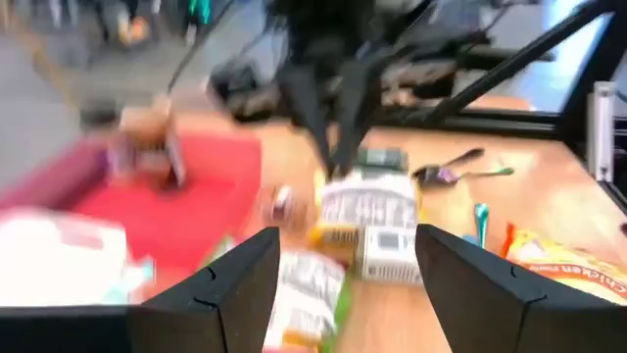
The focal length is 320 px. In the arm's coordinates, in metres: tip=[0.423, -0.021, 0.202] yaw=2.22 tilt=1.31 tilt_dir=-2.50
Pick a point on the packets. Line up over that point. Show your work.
Packets: at (367, 212)
Going straight down, the gripper lands: below the picture
Offset right in the picture: about 0.049 m
Offset up in the picture: about 0.192 m
Picture right, in the arm's axes = (cos(yaw), sin(yaw)) = (cos(2.22), sin(2.22)) = (-0.605, 0.797)
Picture up, in the arm's axes = (-sin(yaw), cos(yaw)) = (-0.797, -0.605)
Move = offset right * picture right + offset up * picture up = 0.049 * (-0.605, 0.797) + 0.192 * (-0.797, -0.605) = (-0.183, -0.077) m
Goal = tip + move = (0.423, -0.021) + (-0.183, -0.077) = (0.240, -0.098) m
Distance to move = sqrt((-0.183)^2 + (-0.077)^2) = 0.199 m
Lined up before moving (within 0.02 m)? 0.199 >= 0.02, so no
